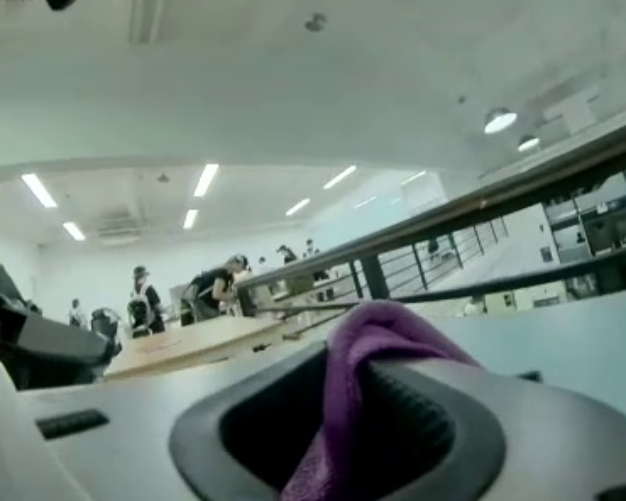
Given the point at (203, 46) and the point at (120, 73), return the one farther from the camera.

The point at (203, 46)

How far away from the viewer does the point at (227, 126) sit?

7.7 feet

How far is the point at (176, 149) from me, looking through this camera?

7.0 feet

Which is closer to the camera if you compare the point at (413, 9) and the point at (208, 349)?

The point at (208, 349)

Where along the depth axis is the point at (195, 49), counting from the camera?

6.8 feet

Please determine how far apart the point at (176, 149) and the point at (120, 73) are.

3.1 feet

